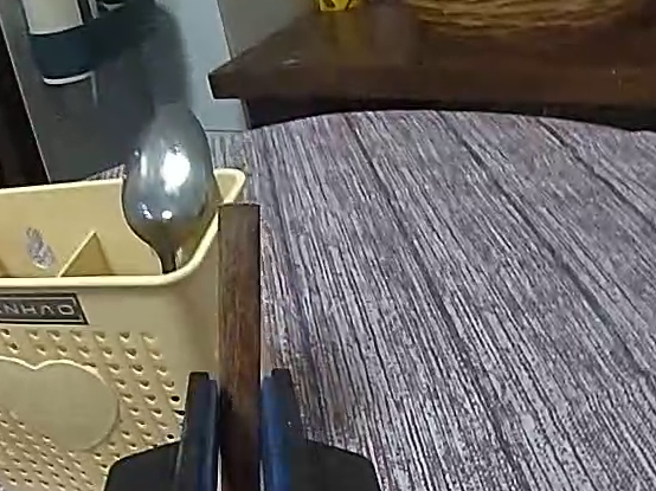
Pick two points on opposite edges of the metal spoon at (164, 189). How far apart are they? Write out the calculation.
Actual size: about 3.7 cm
Edge pixels: (122, 199), (216, 179)
Size in the image = sqrt((216 - 122)^2 + (199 - 179)^2) = 96 px
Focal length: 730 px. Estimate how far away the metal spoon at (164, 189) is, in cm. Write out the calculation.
Depth = focal length * actual size / size in the image = 730 * 3.7 / 96 = 28.1 cm
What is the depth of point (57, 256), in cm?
30.8
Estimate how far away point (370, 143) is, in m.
0.631
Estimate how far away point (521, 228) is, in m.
0.462
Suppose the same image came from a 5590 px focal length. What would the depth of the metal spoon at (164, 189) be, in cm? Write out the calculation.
Depth = focal length * actual size / size in the image = 5590 * 3.7 / 96 = 215.4 cm
